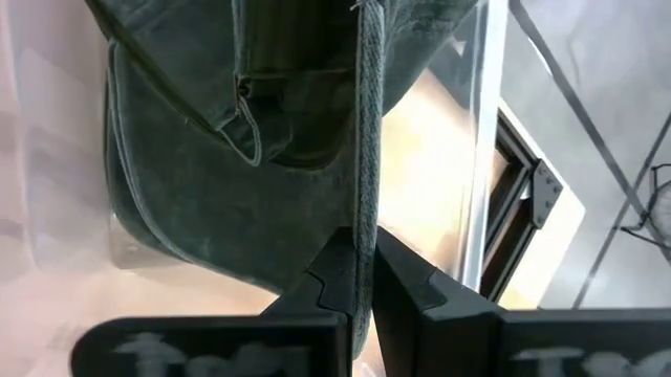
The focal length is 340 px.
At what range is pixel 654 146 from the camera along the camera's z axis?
7.664ft

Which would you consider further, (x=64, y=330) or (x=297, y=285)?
(x=64, y=330)

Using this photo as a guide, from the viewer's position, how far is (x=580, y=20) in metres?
1.776

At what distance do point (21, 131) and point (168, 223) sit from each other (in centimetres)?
10.1

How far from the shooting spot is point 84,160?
218 mm

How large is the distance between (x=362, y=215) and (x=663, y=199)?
3310 mm

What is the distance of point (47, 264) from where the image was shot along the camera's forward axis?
21.9cm

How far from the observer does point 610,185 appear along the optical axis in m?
2.178

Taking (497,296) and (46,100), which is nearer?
(46,100)

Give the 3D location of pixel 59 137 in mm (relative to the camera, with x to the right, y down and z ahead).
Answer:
(-170, -32, 209)

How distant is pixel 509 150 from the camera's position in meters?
0.369

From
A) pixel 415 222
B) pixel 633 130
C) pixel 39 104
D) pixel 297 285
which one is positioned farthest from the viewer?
pixel 633 130

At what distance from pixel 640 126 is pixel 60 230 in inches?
117.71

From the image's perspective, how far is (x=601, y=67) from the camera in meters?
1.918

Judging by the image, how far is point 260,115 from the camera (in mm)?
137

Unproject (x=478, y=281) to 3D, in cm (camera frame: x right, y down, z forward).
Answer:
(15.7, 10.0, 36.7)

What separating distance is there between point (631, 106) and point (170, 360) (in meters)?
2.876

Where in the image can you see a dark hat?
(241, 136)
